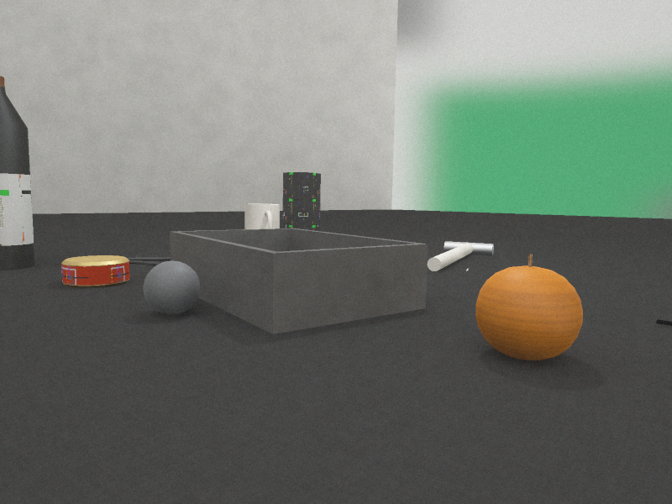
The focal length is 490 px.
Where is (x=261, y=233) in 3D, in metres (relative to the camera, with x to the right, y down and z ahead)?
(-0.115, -0.029, 0.753)

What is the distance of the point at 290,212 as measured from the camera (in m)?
1.20

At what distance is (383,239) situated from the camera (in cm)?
60.3

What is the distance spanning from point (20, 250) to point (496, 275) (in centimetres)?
76.5

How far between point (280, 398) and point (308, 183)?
36.14 inches

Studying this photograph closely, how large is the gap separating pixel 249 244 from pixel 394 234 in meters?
1.03

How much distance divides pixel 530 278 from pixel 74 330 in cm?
40.0

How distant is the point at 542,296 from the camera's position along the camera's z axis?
0.35 m

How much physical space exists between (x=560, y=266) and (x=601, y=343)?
553mm

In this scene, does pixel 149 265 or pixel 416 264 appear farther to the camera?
pixel 149 265

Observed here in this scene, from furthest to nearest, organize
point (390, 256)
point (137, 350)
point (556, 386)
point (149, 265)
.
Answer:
point (149, 265) → point (390, 256) → point (137, 350) → point (556, 386)

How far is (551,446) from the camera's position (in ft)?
0.82

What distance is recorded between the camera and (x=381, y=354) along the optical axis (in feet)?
1.30

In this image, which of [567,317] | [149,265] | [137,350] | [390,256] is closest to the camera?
[567,317]

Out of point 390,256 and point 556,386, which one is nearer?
point 556,386

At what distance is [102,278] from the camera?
0.65m

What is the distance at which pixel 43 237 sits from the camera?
4.527ft

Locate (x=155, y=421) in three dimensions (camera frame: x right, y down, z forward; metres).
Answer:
(-0.101, 0.094, 0.271)

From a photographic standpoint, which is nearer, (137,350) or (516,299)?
(516,299)

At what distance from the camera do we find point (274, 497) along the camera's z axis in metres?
0.20

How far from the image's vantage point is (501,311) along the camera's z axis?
0.36m

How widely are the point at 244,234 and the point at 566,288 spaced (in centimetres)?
48.9

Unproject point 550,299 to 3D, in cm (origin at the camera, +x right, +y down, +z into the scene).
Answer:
(15.6, 3.5, 35.4)
